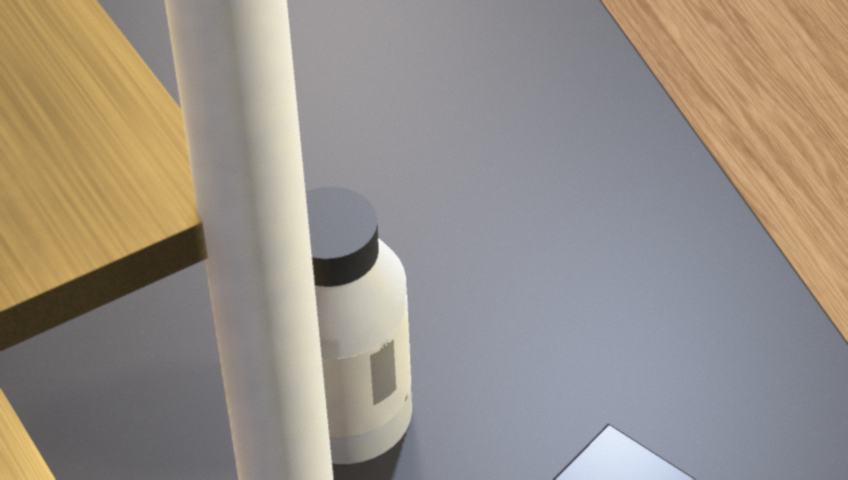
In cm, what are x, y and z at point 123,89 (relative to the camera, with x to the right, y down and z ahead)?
(-5.2, -2.6, 36.0)

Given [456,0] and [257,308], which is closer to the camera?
[257,308]

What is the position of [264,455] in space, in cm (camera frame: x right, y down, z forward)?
(-2.9, 3.9, 37.8)

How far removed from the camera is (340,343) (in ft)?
2.10

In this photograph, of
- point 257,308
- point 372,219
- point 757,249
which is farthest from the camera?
point 757,249

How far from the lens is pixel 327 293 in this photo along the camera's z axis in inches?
24.94

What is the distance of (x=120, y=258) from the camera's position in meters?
0.33

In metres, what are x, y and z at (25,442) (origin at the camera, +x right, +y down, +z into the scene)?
(-0.131, 0.067, 0.684)

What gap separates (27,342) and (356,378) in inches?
5.41

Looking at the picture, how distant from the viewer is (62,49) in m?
0.37

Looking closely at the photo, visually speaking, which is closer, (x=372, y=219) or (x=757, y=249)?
(x=372, y=219)

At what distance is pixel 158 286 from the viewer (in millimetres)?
741

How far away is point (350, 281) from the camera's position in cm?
63.3

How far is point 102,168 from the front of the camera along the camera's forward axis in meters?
0.35

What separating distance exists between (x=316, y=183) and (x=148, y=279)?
0.43 meters

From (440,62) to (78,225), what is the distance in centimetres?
48.7

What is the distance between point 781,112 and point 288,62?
5.919 ft

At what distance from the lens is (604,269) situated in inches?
29.18

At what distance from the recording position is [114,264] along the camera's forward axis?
0.33m

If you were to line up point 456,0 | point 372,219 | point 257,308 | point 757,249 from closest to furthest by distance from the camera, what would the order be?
point 257,308 < point 372,219 < point 757,249 < point 456,0

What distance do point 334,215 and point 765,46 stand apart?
5.143ft

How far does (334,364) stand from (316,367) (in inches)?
11.01

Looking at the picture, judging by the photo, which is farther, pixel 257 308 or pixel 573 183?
pixel 573 183
